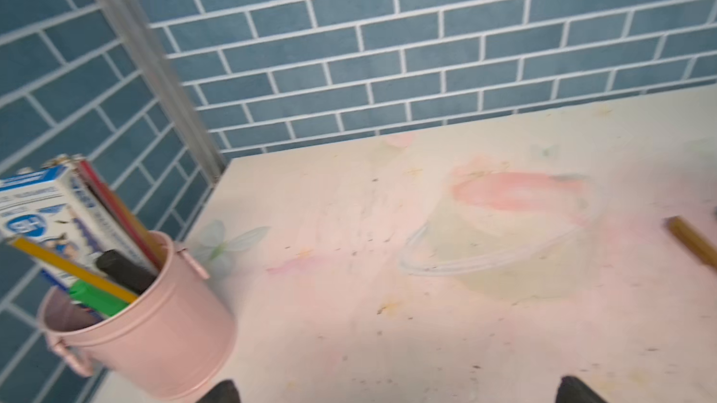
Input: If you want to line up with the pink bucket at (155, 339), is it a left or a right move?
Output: Left.
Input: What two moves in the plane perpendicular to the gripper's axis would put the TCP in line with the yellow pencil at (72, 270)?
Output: Left by 22.1 cm, then down by 5.0 cm.
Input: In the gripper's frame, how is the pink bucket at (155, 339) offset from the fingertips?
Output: Left by 19.1 cm, then down by 11.9 cm, then forward by 11.9 cm.
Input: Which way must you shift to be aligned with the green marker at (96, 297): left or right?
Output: Left.
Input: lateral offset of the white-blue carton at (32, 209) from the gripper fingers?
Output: Left by 23.9 cm.
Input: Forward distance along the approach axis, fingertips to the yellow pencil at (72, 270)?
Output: 11.3 cm.
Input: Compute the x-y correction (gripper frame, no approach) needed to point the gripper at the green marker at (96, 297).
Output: Left by 21.5 cm, then down by 7.4 cm.
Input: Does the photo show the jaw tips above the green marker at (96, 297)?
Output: No.
